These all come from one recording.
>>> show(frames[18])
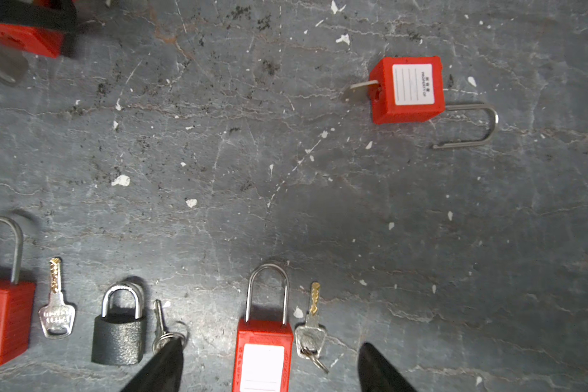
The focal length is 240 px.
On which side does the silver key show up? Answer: left
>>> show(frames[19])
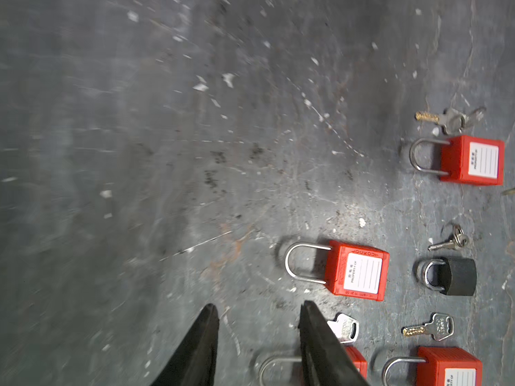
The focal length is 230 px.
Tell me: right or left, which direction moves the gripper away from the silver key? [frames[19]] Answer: left
